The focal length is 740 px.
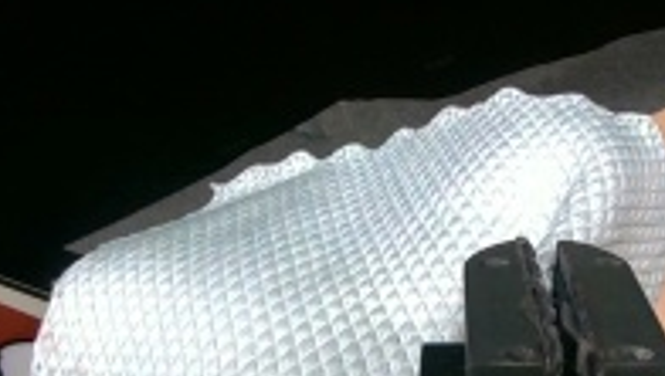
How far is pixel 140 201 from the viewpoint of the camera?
1385 mm

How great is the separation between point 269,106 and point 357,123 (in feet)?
0.612

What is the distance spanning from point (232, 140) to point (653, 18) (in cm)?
79.4

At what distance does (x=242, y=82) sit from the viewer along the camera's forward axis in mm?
1270

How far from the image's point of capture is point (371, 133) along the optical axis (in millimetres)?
1382

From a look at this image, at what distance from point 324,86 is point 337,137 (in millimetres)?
132

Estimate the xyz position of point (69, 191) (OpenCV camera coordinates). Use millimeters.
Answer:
(-428, 11, 1342)

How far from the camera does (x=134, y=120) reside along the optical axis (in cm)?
127.5

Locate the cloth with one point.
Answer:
(276, 353)

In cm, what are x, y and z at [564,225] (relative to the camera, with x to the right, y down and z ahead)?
(3.7, 0.6, 11.2)

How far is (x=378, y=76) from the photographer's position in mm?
1308

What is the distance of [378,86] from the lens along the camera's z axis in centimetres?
131.9

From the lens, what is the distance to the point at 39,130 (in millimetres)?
1253

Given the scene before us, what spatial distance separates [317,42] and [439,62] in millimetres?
218

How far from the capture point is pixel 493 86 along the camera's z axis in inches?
53.27
